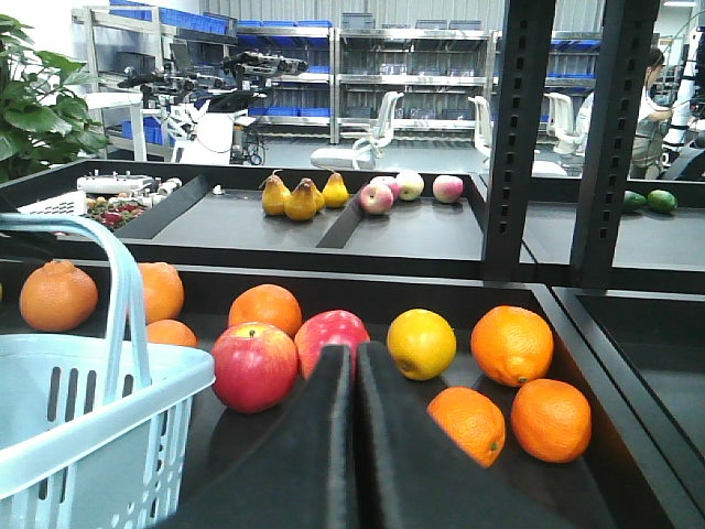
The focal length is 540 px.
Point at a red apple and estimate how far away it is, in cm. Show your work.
Pixel: (253, 353)
Endpoints: (253, 322), (256, 411)
Apparent size = √((256 − 253)² + (411 − 322)²) = 89 px
Actual size ≈ 9.5 cm
Distance = focal length × actual size ÷ apparent size = 540 × 9.5 ÷ 89 = 57.6 cm
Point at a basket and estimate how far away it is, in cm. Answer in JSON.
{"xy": [86, 429], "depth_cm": 28.6}
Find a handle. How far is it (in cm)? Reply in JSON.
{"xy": [126, 280], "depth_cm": 35.2}
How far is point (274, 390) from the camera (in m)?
0.573
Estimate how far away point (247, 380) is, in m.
0.557
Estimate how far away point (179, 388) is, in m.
0.370
